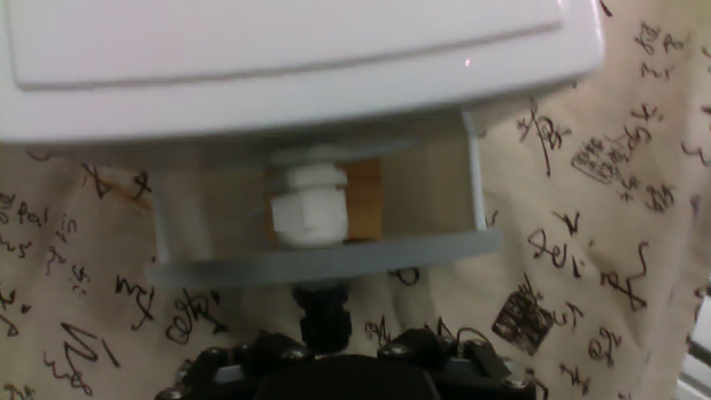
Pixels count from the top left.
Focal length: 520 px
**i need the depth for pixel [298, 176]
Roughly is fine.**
About 167 millimetres

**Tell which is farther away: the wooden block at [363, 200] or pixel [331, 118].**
The wooden block at [363, 200]

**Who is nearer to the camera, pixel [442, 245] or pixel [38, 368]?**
Pixel [442, 245]

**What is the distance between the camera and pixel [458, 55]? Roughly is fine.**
About 141 millimetres

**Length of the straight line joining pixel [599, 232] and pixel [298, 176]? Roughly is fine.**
About 241 millimetres

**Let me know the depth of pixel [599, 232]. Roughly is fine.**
About 332 millimetres

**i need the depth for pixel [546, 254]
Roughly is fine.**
About 334 millimetres

